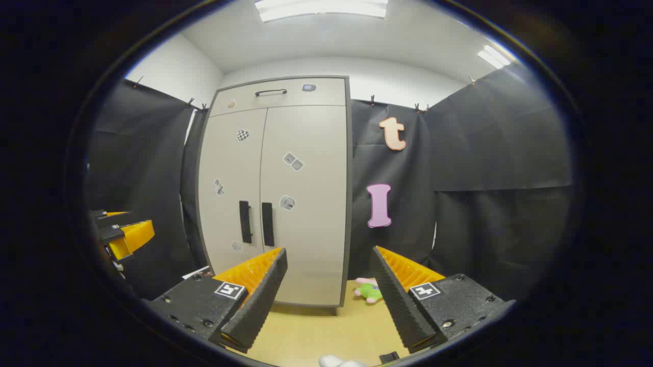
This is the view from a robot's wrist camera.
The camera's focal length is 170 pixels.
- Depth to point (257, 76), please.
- 47 inches.
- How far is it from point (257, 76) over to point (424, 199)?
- 78 inches.
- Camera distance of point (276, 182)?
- 18 inches.
